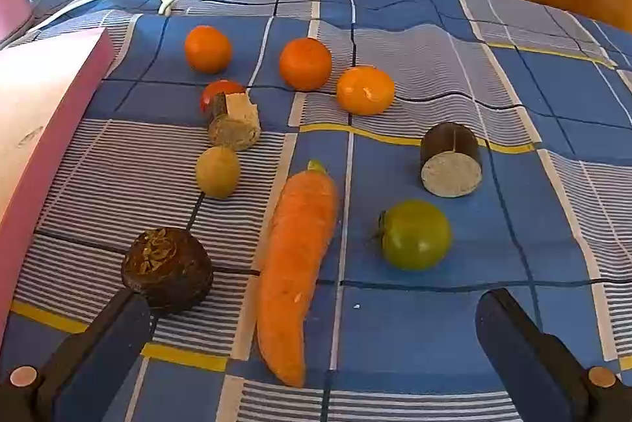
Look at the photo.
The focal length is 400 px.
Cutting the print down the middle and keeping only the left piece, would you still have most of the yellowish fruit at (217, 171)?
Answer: Yes.
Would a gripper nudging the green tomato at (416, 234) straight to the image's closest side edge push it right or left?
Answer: Right.
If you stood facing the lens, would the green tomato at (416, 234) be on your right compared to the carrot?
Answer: No.
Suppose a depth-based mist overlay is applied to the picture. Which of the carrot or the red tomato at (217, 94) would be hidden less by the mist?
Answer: The carrot.
